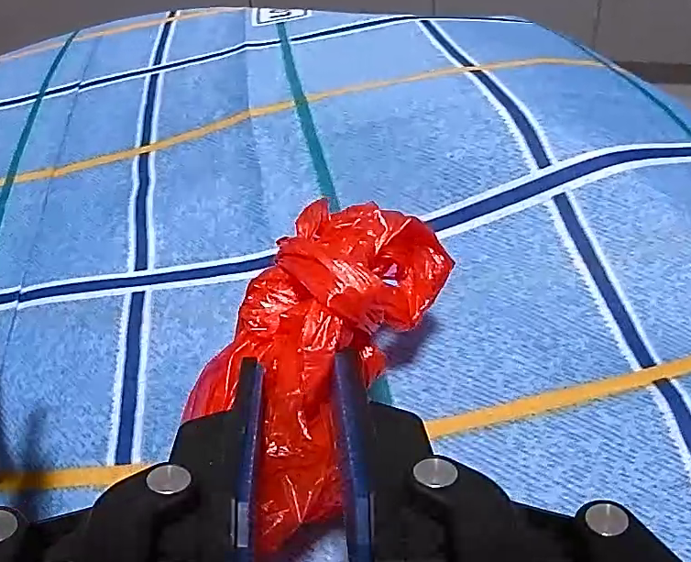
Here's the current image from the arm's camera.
**Question:** Could you estimate how far the knotted red plastic bag at [324, 323] is from the camera?
**Answer:** 4.9 inches

**Question:** How far back from the lens is the surface at [99, 315]?
**Answer:** 7.5 inches

**Question:** Which is at less depth: the surface at [441, 523] or the surface at [335, 115]?
**Answer:** the surface at [441, 523]

**Question:** Calculate the distance from the surface at [441, 523] to the knotted red plastic bag at [324, 323].
**Answer:** 2.3 inches

